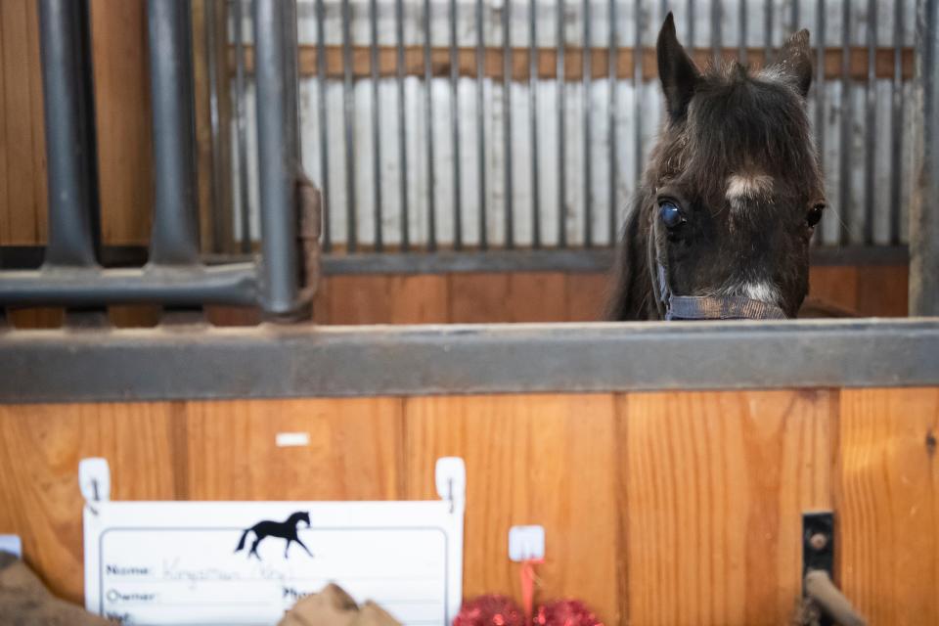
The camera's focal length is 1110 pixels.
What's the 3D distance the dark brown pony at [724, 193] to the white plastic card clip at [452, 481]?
Measured in 3D, the distance from the dark brown pony at [724, 193] to the white plastic card clip at [452, 481] is 0.73 m.
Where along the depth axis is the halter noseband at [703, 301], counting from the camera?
The z-distance from the camera to the halter noseband at [703, 301] is 1.56 m.
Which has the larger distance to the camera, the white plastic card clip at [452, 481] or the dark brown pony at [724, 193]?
In this photo, of the white plastic card clip at [452, 481] and the dark brown pony at [724, 193], the more distant one is the dark brown pony.
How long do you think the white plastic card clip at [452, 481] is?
Physically, the white plastic card clip at [452, 481] is about 0.05 m in length.
